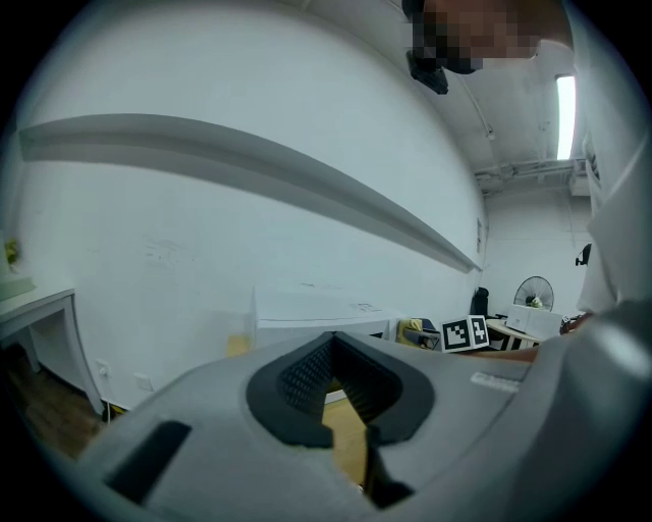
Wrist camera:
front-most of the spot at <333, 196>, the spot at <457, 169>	the spot at <333, 196>
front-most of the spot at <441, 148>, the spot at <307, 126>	the spot at <307, 126>
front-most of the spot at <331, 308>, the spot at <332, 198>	the spot at <331, 308>
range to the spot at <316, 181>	69.6 centimeters
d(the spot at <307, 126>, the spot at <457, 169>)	182.5 centimeters
